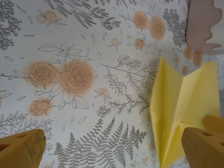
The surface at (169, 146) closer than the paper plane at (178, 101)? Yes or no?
no
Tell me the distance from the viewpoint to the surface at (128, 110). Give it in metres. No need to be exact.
0.23
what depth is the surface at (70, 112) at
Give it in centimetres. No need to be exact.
18
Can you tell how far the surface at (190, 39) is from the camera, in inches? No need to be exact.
11
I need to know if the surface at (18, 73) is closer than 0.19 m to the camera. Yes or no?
yes
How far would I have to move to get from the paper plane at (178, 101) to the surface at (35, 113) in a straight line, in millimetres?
185
